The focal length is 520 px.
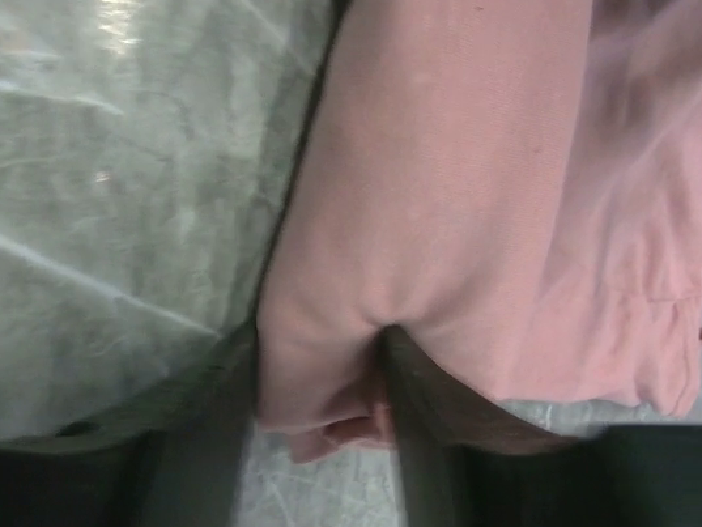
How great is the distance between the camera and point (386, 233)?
5.13 inches

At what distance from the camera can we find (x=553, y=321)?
8.81 inches

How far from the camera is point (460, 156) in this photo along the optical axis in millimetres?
130

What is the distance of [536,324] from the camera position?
0.714ft

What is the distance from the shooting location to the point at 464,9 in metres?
0.122

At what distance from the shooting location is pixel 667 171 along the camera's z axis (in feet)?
0.831

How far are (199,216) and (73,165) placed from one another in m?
0.032

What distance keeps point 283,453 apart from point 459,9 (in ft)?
0.468

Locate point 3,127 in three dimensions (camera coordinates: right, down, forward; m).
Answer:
(-0.073, -0.028, 0.105)

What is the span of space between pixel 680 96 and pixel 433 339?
174 millimetres

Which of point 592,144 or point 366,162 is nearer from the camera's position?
point 366,162

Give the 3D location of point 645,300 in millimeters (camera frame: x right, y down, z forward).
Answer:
(153, 19, 269)

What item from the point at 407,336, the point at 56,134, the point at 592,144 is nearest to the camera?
the point at 56,134

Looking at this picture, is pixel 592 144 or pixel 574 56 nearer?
pixel 574 56

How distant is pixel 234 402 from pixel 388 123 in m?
0.074

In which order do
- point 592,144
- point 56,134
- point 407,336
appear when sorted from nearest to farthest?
1. point 56,134
2. point 407,336
3. point 592,144

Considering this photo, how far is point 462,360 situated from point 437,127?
69mm

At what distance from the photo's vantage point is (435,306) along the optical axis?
5.61 inches

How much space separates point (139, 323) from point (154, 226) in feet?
0.085

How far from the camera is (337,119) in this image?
5.06 inches

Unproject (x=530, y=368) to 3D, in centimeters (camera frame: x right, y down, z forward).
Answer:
(7.7, 4.5, 22.2)

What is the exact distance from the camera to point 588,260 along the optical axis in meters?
0.231

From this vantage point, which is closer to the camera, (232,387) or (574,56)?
(232,387)
